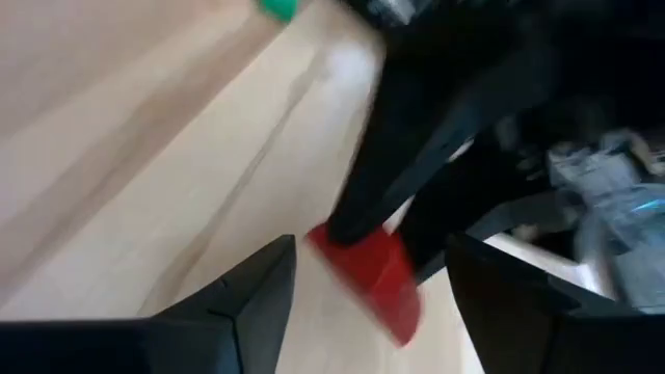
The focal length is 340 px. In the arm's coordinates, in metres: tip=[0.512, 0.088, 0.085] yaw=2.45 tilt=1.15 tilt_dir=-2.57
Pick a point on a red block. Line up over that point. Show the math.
Red block: pixel (373, 272)
Spot straight below the gripper: (367, 247)
Error right in the image ≈ -0.002 m
Error up in the image ≈ -0.010 m
Image right, in the arm's axes = (cos(yaw), sin(yaw)) = (cos(2.45), sin(2.45)) = (-0.770, 0.638)
Image up, in the arm's axes = (-sin(yaw), cos(yaw)) = (-0.638, -0.770)
Move = error right · image right + error up · image up = -0.002 · (-0.770, 0.638) + (-0.010) · (-0.638, -0.770) = (0.008, 0.006) m
Target = tip + move = (0.512, 0.088) + (0.008, 0.006) = (0.520, 0.094) m
Distance to move = √(0.008² + 0.006²) = 0.010 m
Lined up to begin with (within 0.02 m)? 0.010 < 0.02, so yes
